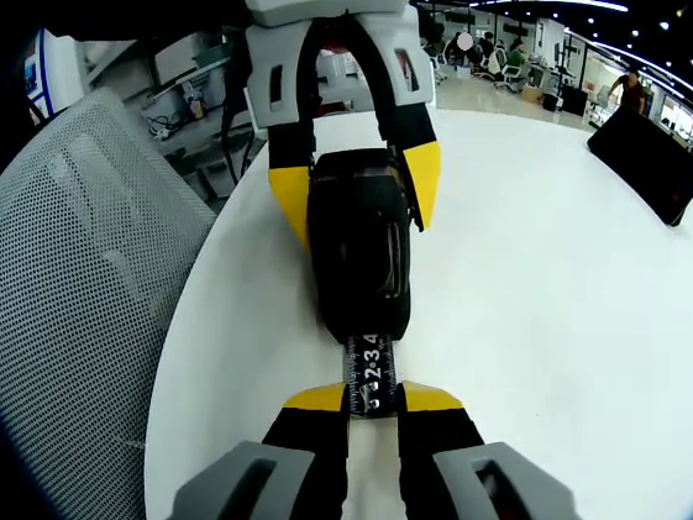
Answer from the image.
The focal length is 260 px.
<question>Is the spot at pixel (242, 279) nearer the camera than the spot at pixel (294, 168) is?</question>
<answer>no</answer>
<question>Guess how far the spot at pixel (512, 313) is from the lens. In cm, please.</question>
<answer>about 14.0 cm</answer>
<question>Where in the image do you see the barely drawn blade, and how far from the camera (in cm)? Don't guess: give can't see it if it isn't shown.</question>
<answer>(371, 366), 12.0 cm</answer>
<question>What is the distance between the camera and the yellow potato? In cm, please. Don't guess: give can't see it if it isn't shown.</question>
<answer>can't see it</answer>
